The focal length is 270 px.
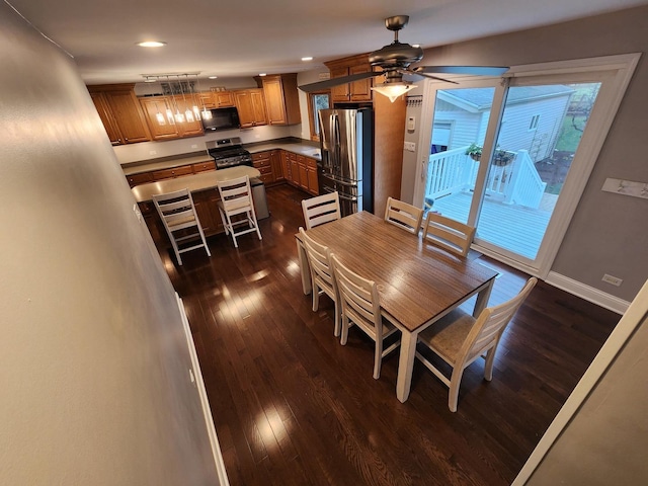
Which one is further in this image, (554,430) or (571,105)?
(571,105)

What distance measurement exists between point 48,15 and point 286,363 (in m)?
2.40

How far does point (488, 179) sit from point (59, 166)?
3669 mm

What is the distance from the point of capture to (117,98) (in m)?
4.54

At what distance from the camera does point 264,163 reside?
5.98 m

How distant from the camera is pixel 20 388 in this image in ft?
1.13

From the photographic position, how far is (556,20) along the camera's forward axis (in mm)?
2070

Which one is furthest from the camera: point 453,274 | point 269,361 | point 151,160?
point 151,160

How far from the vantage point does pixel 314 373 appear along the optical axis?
213 cm

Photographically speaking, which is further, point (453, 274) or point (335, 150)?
point (335, 150)

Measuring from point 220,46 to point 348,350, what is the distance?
2.67 metres

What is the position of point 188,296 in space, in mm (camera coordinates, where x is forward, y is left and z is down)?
(3055, 1528, 601)

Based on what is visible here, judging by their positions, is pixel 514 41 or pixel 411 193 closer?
pixel 514 41

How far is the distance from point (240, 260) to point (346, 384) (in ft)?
7.34

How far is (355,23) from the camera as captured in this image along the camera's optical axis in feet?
5.61

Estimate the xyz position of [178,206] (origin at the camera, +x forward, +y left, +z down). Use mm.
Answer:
(3416, 1837, -467)

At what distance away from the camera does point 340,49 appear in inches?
108

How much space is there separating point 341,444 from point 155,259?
2.00 m

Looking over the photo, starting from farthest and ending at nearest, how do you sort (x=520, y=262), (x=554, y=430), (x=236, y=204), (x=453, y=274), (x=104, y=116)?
(x=104, y=116) > (x=236, y=204) > (x=520, y=262) > (x=453, y=274) > (x=554, y=430)

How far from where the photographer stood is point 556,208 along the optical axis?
2.65 meters

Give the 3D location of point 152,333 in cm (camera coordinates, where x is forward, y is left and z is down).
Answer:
(119, 76, 40)

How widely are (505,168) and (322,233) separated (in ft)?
7.78

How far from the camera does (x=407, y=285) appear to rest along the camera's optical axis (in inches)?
72.4
